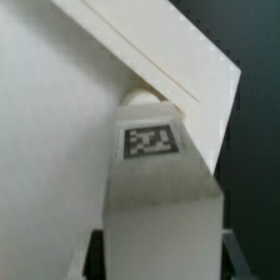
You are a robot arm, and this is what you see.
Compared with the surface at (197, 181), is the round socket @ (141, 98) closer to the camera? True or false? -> false
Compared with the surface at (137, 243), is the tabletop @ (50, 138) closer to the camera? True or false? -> false
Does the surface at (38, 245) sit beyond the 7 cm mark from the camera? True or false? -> true
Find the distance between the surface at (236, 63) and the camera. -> approx. 14.8 cm
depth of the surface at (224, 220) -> approx. 16.2 cm
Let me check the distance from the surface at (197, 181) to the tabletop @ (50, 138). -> approx. 10.7 cm
